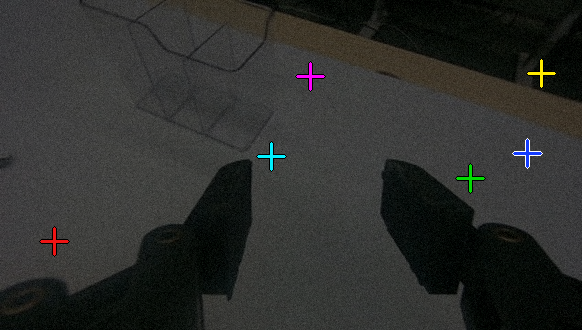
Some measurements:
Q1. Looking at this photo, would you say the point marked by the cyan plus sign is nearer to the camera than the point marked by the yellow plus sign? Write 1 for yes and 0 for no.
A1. 1

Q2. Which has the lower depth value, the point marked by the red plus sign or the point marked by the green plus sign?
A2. point marked by the red plus sign

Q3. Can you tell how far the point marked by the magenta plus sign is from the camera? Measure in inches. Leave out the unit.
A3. 12.8

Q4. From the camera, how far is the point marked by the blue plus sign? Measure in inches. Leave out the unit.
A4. 10.8

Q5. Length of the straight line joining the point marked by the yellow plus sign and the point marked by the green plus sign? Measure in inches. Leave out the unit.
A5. 63.5

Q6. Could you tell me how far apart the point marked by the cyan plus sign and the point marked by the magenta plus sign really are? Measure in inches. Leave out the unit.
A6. 4.6

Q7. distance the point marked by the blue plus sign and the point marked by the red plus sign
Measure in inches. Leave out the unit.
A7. 15.7

